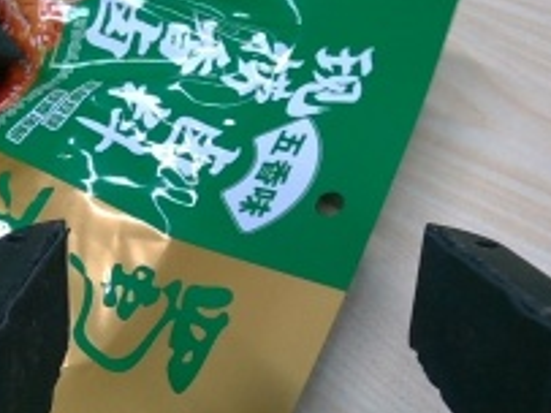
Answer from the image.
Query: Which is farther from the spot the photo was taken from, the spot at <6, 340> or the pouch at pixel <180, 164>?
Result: pouch at pixel <180, 164>
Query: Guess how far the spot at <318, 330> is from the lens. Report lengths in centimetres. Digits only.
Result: 14.8
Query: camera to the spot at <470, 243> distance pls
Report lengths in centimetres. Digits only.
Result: 9.5
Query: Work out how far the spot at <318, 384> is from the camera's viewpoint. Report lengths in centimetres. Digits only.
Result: 15.1
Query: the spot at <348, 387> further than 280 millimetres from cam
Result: Nope.
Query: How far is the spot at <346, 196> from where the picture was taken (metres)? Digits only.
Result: 0.168
